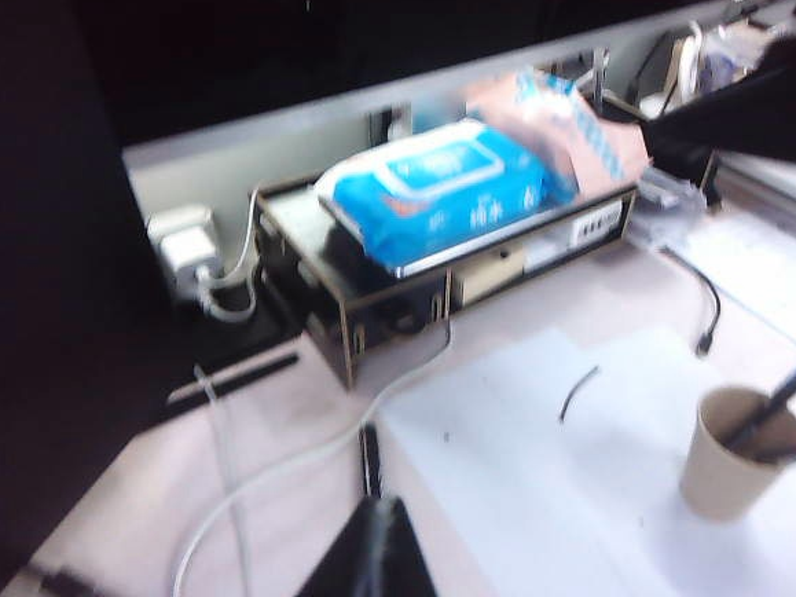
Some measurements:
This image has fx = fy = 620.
Input: Looking down the gripper's axis, how far ahead of the tips is the cup? (Unit: cm) Format: JSON
Output: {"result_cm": 26.1}
Input: Operator question: is the cup on the right of the gripper? Format: JSON
Output: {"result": true}
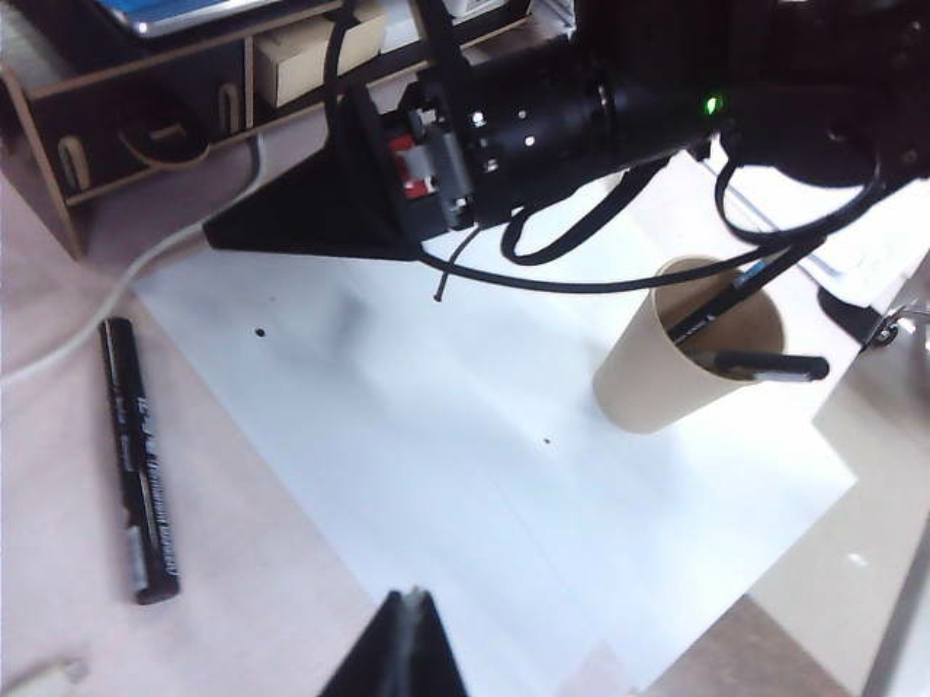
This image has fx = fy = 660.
Input: Looking down the gripper's axis, how far ahead of the tips is the marker at (156, 584)? (Unit: cm) Format: JSON
Output: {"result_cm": 12.9}
Input: Operator question: is the paper cup on the right of the gripper? Format: JSON
Output: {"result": true}
